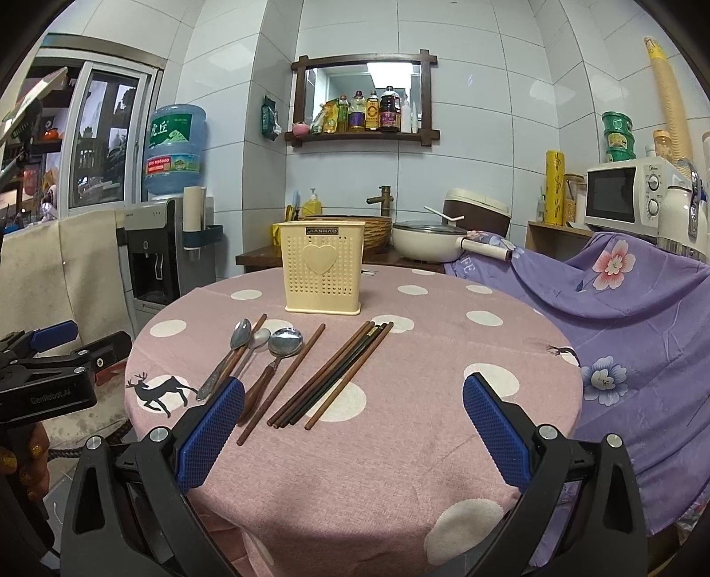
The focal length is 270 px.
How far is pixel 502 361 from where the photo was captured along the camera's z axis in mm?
318

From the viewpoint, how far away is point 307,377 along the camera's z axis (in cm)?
29.0

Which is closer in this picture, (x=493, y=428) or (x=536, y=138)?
(x=493, y=428)

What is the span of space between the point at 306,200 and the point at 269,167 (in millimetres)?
275

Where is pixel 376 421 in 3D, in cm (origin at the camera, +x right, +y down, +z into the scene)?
(1.9, 11.0, 22.8)

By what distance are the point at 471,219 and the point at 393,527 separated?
108.1 centimetres

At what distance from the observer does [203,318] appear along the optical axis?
1.407ft

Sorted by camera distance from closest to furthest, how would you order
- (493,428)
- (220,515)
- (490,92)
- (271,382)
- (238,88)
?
(493,428) < (220,515) < (271,382) < (238,88) < (490,92)

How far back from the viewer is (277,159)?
47.15 inches

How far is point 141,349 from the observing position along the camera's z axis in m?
0.306

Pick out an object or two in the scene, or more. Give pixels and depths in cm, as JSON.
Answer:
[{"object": "pink dotted worktop", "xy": [399, 444], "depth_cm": 20.0}, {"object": "perforated cream plastic holder", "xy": [323, 266], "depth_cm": 44.0}]

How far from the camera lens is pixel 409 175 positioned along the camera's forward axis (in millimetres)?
1212

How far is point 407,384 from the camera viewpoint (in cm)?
28.1

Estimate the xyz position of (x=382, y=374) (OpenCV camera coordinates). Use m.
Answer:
(0.031, 0.086, 0.299)

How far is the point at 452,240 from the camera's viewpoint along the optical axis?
85.5 cm

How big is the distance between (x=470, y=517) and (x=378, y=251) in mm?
993

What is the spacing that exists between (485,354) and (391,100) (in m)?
1.198

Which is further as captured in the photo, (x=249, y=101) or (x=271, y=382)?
(x=249, y=101)
